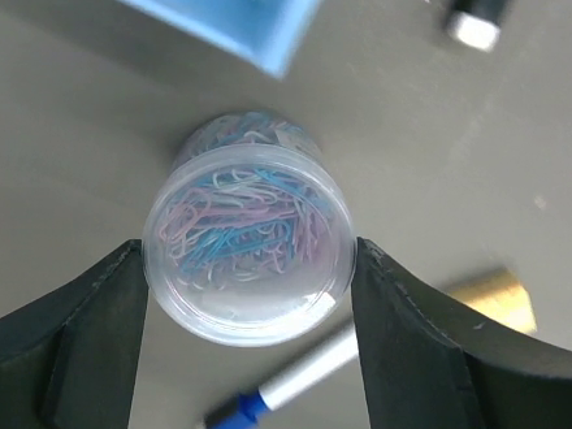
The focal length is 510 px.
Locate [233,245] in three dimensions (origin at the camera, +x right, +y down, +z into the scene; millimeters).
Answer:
(-15, 8, 143)

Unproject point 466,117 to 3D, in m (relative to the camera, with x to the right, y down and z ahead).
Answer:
(0.064, -0.035, 0.186)

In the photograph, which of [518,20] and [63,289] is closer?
[63,289]

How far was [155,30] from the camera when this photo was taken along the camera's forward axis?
0.164 m

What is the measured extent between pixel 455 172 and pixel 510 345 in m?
0.125

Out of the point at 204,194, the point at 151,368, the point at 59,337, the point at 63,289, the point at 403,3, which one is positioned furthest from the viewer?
the point at 151,368

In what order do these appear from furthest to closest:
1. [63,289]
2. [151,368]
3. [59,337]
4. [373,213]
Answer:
[151,368] → [373,213] → [63,289] → [59,337]

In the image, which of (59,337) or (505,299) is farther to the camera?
(505,299)

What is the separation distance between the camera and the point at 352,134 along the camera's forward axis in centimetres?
18.6

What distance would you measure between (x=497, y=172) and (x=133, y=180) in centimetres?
13.7

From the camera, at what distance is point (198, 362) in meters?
0.228

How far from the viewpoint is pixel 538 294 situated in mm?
224

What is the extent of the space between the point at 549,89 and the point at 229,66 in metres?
0.113

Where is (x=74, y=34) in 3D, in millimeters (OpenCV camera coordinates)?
(-71, -61, 162)

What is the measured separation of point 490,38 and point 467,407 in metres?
0.131

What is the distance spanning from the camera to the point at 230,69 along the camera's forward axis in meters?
0.172

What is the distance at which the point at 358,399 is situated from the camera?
0.801 feet

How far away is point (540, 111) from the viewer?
18.7 cm

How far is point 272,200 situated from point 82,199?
0.089m

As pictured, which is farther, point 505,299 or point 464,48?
point 505,299

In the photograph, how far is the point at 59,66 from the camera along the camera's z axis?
16.7cm

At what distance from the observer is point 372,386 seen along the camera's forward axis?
125 millimetres
